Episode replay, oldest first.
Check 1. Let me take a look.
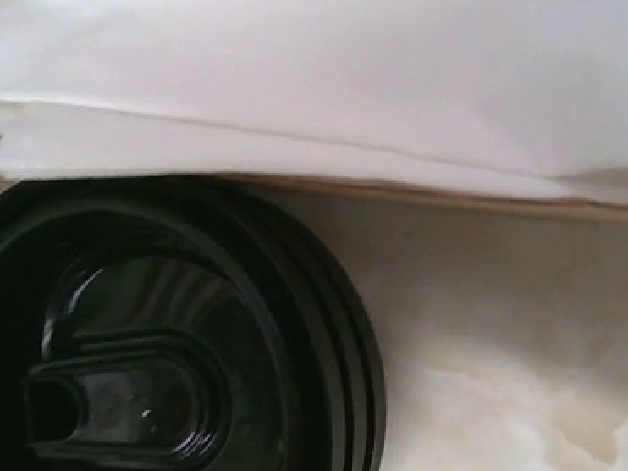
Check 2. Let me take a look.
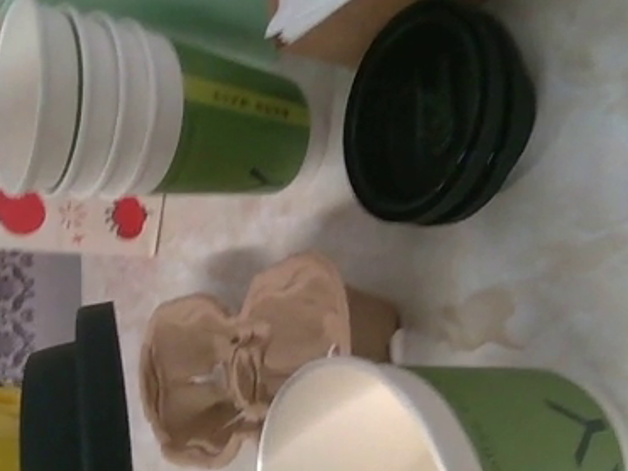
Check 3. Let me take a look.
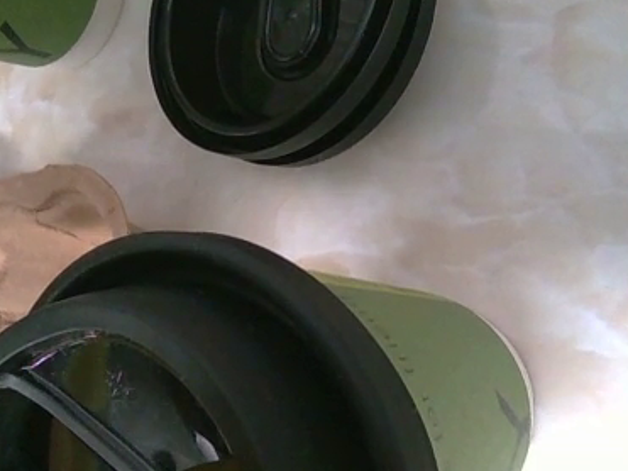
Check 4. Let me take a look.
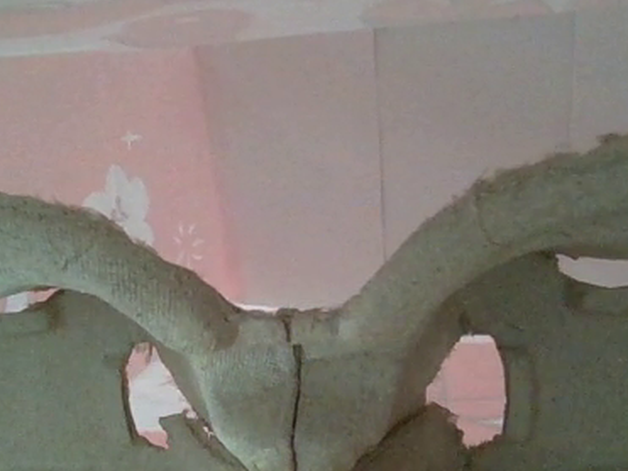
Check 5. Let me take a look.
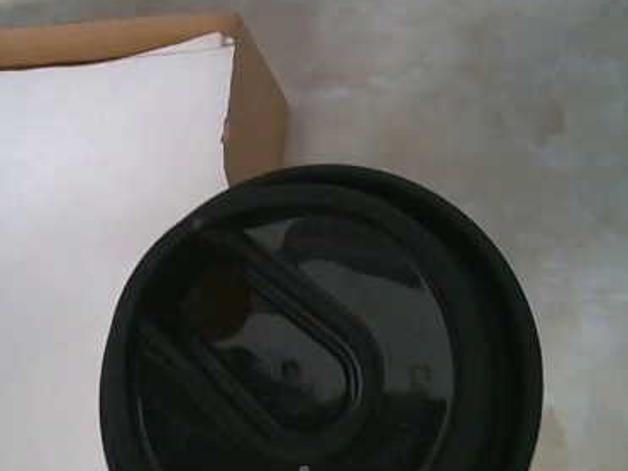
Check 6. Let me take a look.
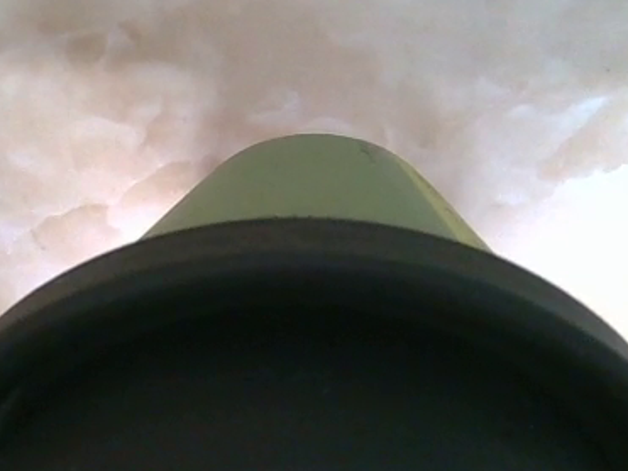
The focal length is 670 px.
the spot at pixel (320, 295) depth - 6 centimeters
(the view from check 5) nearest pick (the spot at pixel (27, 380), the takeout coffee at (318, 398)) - the takeout coffee at (318, 398)
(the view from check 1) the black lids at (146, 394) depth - 13 centimeters
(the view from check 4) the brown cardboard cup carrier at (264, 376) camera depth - 8 centimeters
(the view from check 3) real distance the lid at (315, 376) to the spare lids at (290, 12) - 14 centimeters
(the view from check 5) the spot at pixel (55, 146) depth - 24 centimeters
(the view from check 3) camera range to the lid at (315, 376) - 9 centimeters
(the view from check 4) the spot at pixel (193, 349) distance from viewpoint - 8 centimeters
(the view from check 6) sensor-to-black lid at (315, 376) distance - 6 centimeters
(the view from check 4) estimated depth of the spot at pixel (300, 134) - 25 centimeters
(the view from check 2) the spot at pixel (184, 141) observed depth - 31 centimeters
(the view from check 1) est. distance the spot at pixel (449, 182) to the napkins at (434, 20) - 3 centimeters
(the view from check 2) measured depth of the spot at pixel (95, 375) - 13 centimeters
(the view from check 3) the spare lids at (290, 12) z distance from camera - 20 centimeters
